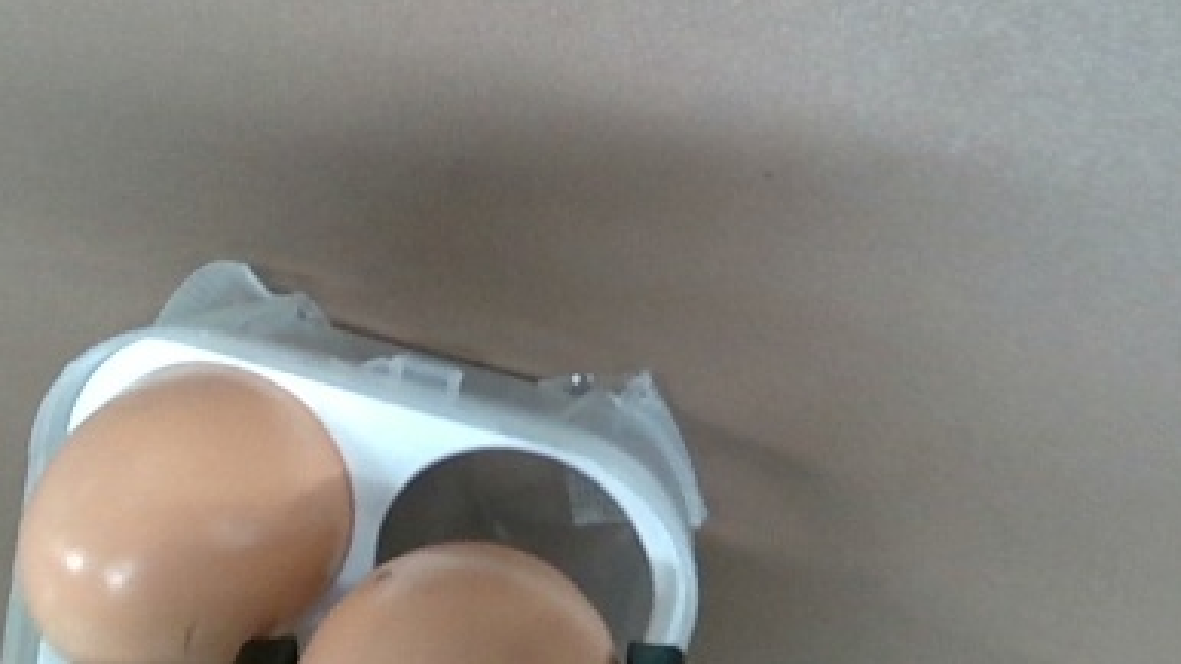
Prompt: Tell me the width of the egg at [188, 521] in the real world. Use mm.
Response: 43mm

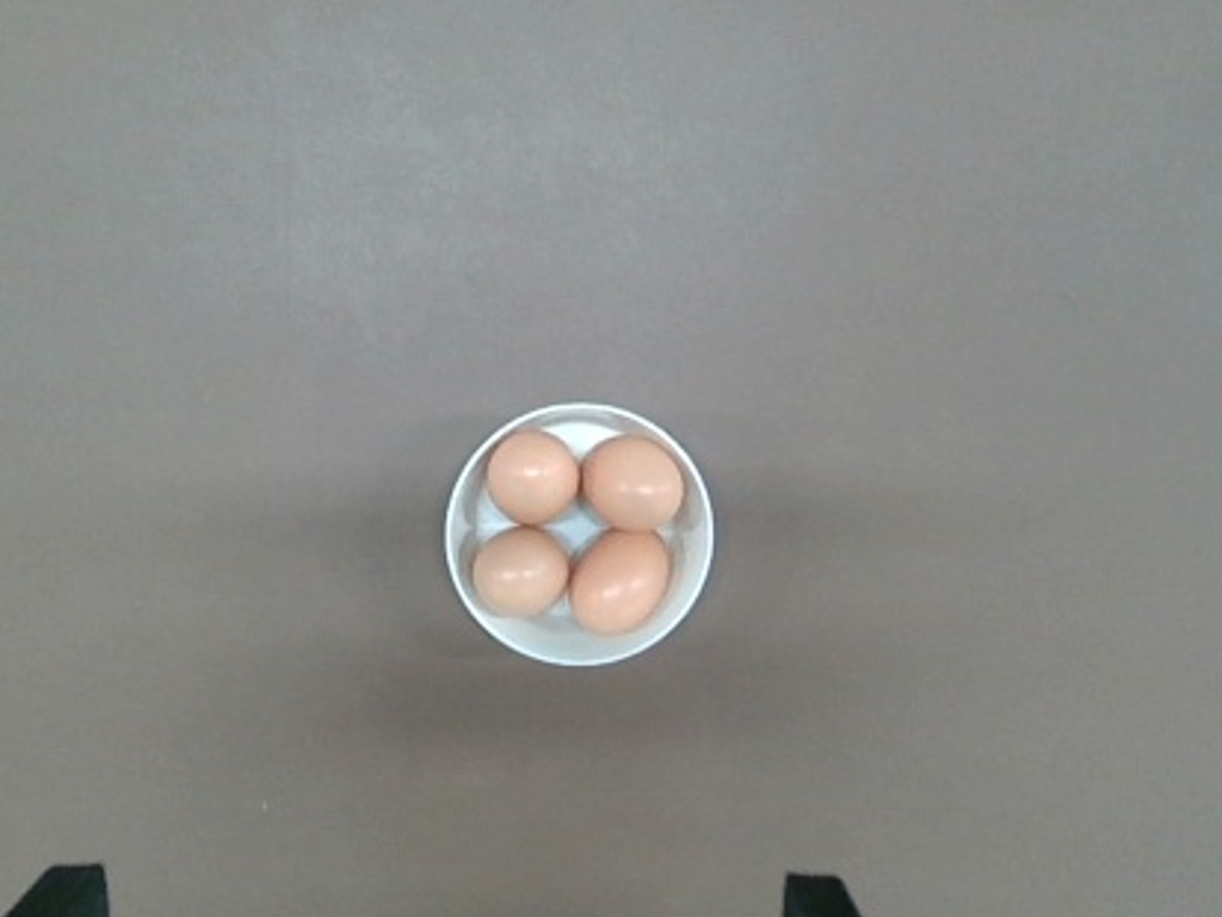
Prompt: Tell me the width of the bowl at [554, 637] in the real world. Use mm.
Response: 122mm

